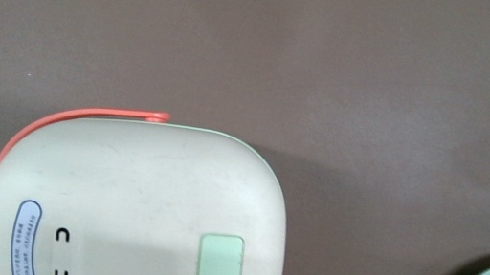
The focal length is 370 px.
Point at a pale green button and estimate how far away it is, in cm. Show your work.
Position in the image: (220, 255)
Edge pixels: (198, 268), (241, 271)
Apparent span = sqrt((241 - 198)^2 + (271 - 268)^2) = 43 px
Real span: about 2.5 cm
Depth = focal length * real span / apparent span = 370 * 2.5 / 43 = 21.5 cm
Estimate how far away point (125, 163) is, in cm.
21.2
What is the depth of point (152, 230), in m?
0.214
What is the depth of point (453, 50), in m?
0.384
